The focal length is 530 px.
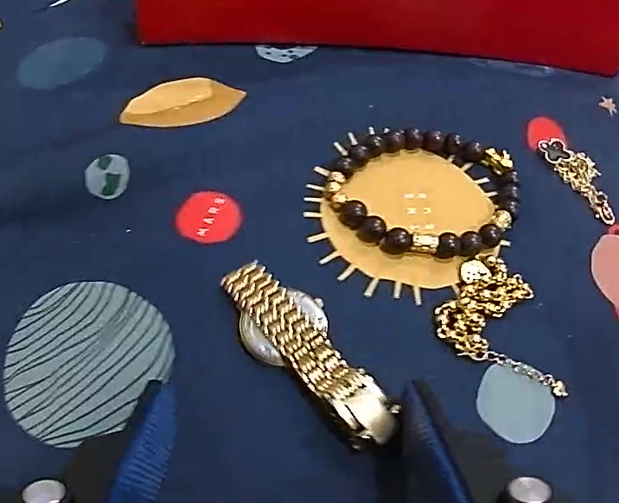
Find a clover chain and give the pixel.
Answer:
(577, 173)

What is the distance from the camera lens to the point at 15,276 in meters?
0.137

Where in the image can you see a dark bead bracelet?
(422, 199)

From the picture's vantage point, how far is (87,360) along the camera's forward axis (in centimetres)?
12.7

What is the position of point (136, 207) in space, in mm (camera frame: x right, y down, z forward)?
(-53, -13, 157)

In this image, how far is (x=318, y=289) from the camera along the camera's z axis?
14.9cm

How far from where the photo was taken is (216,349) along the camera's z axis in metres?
0.133

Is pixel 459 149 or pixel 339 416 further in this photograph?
pixel 459 149

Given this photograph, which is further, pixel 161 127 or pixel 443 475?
pixel 161 127

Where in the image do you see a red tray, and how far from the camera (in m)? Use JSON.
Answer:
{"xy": [370, 12], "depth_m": 0.206}

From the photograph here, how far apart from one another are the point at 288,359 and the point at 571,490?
0.084m

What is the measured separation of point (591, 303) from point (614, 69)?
151mm

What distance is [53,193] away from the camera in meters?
0.154

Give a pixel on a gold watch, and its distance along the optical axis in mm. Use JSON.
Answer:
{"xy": [305, 350], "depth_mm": 130}

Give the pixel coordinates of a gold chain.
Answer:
(486, 307)

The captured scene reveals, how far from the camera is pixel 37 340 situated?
128mm

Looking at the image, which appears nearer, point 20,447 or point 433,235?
point 20,447

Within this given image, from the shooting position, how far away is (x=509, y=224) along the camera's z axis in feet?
0.549

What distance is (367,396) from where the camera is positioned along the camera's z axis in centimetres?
12.2

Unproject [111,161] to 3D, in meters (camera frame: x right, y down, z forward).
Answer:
(-0.062, -0.028, 0.156)

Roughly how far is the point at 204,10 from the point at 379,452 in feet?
0.580

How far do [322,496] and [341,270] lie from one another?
0.213 feet
